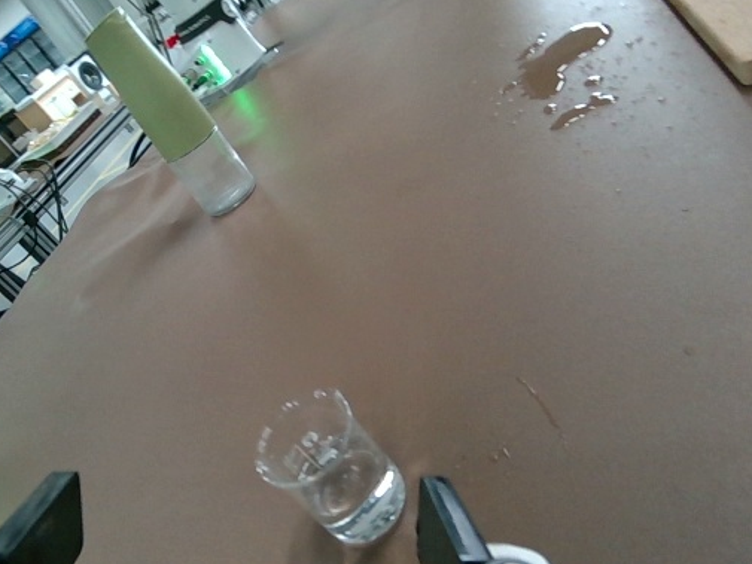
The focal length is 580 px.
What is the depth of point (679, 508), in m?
0.205
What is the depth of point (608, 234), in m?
0.321
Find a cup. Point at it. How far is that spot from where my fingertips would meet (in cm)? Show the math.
Where the fingertips would meet: pixel (255, 487), depth ≈ 16.4 cm
Cup: pixel (359, 497), depth ≈ 25.5 cm
Forward = object depth - fingertip depth = 25.5 - 16.4 = 9.1 cm
Right of the fingertips ≈ 4.0 cm
Down from the fingertips ≈ 3.8 cm
Distance = √(forward² + right² + down²) = √(9.1² + 4.0² + 3.8²) = 10.6 cm
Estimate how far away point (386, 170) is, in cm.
52.8
